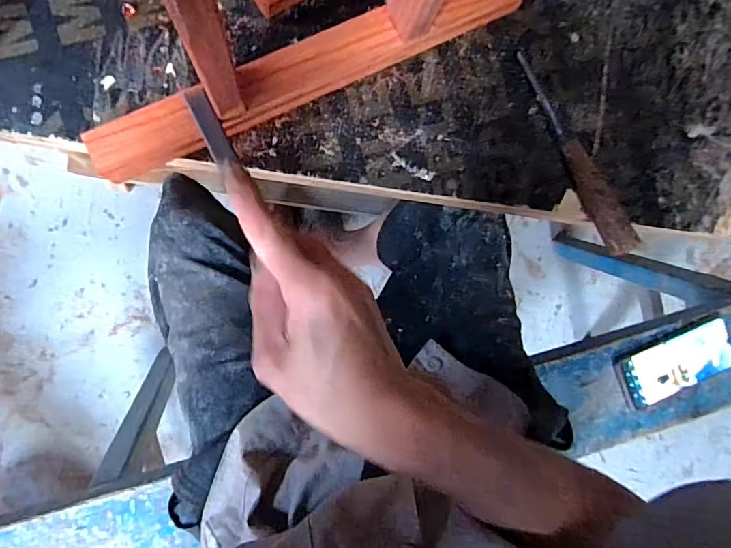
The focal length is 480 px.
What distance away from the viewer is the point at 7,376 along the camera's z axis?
0.95 meters

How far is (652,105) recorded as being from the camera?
1.312 feet

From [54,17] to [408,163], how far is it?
0.27 meters

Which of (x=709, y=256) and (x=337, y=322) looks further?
(x=709, y=256)

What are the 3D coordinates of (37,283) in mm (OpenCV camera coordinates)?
(-677, 20, 952)

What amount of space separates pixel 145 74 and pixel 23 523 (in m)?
0.53

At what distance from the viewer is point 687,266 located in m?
1.19

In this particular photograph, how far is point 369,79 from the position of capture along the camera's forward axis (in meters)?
0.36

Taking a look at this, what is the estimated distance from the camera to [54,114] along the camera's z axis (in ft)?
1.05

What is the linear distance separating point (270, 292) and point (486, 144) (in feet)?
0.72

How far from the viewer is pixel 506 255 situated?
61.4 cm

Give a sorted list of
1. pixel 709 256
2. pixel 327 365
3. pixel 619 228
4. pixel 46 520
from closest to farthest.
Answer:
1. pixel 327 365
2. pixel 619 228
3. pixel 46 520
4. pixel 709 256

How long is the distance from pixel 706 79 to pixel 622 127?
3.33 inches

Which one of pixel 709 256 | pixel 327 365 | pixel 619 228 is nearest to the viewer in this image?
pixel 327 365

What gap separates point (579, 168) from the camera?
386 mm

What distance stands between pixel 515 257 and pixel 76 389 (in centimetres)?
101.4

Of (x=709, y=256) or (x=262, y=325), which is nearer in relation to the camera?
(x=262, y=325)

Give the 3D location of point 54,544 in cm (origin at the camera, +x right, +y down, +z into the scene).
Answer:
(-36.1, 31.4, 53.7)

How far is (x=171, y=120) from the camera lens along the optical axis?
1.023 feet

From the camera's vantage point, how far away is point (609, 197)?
385mm

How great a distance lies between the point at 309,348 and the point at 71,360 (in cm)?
94.3

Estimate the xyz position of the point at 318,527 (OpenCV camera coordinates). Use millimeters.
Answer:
(-31, 164, 309)

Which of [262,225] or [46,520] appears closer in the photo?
[262,225]
